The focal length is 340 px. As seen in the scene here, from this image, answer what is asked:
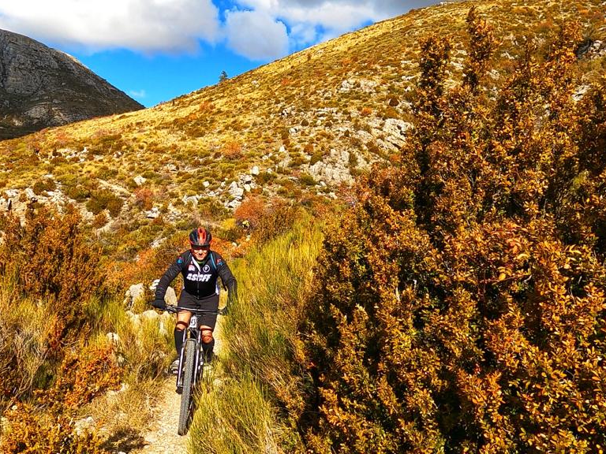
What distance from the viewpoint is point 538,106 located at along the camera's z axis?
9.90 feet

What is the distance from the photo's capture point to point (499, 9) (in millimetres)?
31674

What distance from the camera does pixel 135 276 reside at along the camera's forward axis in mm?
8872

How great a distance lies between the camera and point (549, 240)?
2.07 meters

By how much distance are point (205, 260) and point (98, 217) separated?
1210 centimetres

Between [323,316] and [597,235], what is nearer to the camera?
[597,235]

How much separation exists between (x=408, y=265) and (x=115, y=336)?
4933 millimetres

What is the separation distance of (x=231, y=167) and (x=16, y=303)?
14.4 metres

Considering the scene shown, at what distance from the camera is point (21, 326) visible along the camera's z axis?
13.2ft

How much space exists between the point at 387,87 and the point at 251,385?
82.0 feet

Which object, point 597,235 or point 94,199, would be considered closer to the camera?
point 597,235

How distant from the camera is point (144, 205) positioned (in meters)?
15.3

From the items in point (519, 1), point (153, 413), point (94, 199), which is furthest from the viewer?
point (519, 1)

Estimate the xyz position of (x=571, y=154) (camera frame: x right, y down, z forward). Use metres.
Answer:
(1.94, -0.53, 2.66)

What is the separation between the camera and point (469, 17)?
3313 mm

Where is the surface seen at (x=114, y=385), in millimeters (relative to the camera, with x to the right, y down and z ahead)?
(-2315, 1925, 3952)

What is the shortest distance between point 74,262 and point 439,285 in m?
5.99

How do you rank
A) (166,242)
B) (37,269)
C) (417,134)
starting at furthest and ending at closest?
(166,242)
(37,269)
(417,134)

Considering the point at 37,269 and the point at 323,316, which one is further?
the point at 37,269

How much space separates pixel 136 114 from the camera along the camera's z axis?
115ft

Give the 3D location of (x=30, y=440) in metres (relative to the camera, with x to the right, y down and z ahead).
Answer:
(-1.97, 1.54, 2.29)

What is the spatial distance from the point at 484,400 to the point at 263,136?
21.5 meters

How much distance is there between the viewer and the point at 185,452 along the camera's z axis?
368cm
